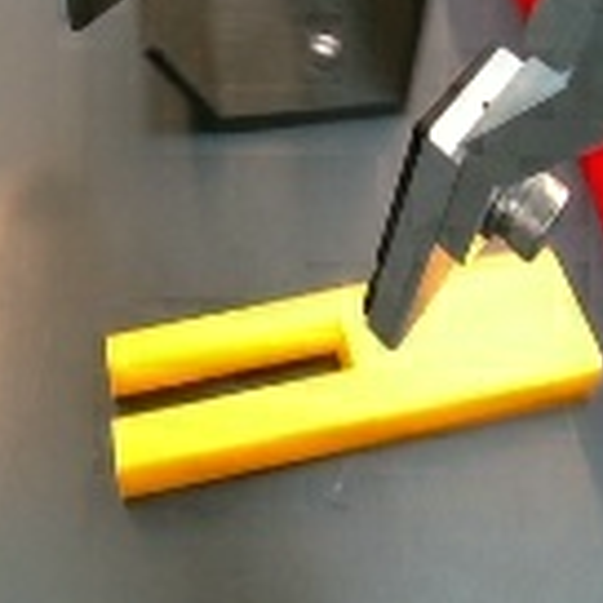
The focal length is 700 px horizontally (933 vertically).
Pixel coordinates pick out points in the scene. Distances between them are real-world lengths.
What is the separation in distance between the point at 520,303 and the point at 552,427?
0.030 metres

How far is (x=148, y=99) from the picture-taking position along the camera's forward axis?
285 millimetres

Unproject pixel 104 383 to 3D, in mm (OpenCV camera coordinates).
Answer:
(-65, 20, 224)

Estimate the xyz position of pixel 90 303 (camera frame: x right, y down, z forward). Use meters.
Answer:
(-0.074, 0.001, 0.238)

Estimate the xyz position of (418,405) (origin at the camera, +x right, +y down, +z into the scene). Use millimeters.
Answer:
(34, 23, 216)

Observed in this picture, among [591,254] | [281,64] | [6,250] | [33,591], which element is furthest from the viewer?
[281,64]

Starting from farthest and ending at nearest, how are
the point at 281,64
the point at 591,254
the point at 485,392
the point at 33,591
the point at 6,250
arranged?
the point at 281,64 > the point at 591,254 > the point at 6,250 > the point at 485,392 > the point at 33,591

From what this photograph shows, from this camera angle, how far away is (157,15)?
0.258m

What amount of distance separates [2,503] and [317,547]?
95 mm

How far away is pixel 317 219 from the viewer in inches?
10.38

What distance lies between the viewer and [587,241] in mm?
270

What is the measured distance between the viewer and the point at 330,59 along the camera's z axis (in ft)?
0.962

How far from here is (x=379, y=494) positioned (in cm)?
21.7

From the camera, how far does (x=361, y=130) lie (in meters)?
0.287

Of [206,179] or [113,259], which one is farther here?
[206,179]

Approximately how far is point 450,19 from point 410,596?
200 mm

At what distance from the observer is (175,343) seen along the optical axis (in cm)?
21.7

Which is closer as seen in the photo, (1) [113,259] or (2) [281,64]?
(1) [113,259]

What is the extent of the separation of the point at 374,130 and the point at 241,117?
0.054 metres

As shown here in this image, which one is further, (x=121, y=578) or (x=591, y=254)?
(x=591, y=254)

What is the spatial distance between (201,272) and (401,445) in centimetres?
8.1

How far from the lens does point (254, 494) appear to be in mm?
213

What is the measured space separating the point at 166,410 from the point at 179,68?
4.08 inches
